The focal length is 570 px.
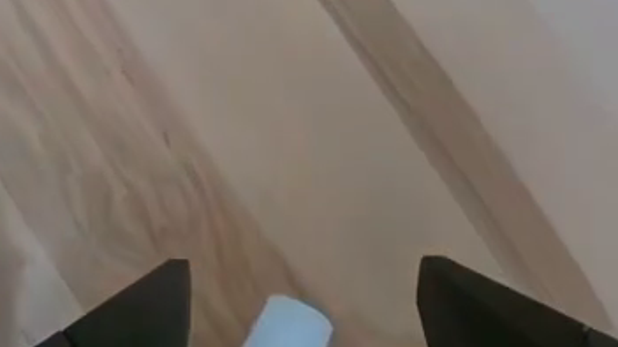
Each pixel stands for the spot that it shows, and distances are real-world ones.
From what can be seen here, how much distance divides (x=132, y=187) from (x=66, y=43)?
0.041 metres

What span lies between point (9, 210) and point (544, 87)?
0.139 metres

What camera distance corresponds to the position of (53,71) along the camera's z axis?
0.139m

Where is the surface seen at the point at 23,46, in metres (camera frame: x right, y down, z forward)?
(-0.073, -0.032, 0.139)

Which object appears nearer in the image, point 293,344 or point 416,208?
point 293,344

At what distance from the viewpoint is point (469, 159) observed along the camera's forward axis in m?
0.148

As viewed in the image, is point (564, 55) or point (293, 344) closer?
point (293, 344)

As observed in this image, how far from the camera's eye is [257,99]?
0.144 m

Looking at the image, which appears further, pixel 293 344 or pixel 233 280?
pixel 233 280

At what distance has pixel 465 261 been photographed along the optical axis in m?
0.147

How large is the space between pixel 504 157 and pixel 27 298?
12.5 cm

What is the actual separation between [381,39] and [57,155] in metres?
0.087

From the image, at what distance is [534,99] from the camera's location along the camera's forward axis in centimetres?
15.1

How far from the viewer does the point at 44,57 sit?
139 millimetres

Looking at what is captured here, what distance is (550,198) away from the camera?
0.150 metres

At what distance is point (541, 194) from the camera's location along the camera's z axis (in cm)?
15.0

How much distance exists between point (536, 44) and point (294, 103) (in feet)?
0.210

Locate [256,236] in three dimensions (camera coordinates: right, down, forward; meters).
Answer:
(-0.014, 0.016, 0.142)

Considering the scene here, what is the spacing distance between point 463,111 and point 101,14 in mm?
96

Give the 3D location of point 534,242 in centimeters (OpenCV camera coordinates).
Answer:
(5.6, 1.7, 14.9)

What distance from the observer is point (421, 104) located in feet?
0.485
